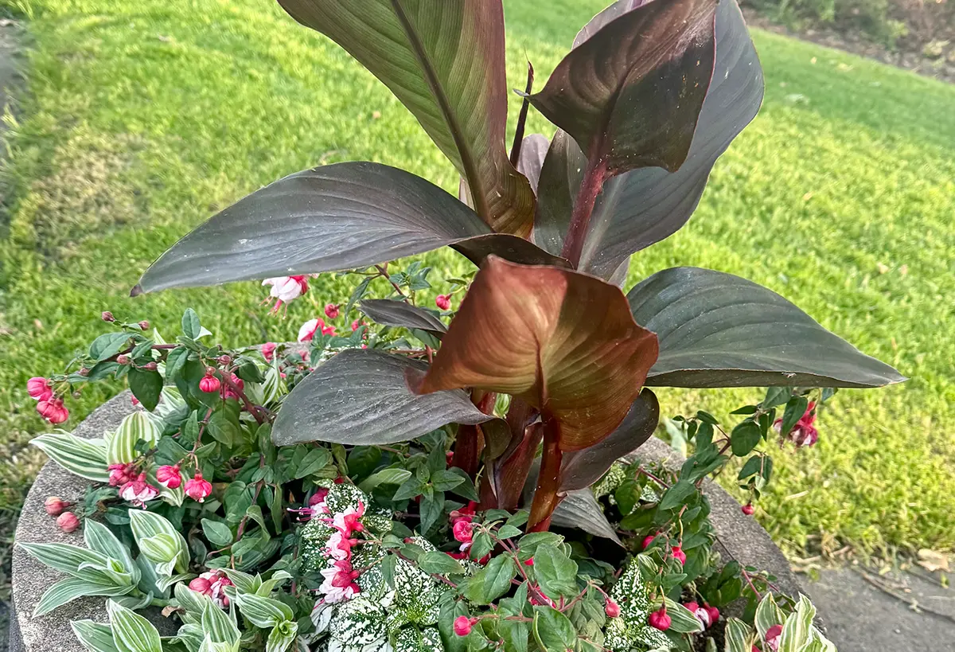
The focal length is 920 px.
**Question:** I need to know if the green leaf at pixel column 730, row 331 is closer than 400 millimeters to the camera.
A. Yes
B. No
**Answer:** B.

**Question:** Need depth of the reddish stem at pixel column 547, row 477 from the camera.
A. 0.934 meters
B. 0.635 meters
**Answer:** B.

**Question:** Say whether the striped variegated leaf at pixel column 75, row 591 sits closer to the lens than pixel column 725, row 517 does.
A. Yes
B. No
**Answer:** A.

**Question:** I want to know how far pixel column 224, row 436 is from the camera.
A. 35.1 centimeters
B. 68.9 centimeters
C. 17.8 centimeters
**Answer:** B.

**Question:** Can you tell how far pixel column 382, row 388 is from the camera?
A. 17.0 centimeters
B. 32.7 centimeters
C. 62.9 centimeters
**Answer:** C.

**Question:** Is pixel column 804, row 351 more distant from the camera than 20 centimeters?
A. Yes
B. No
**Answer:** A.

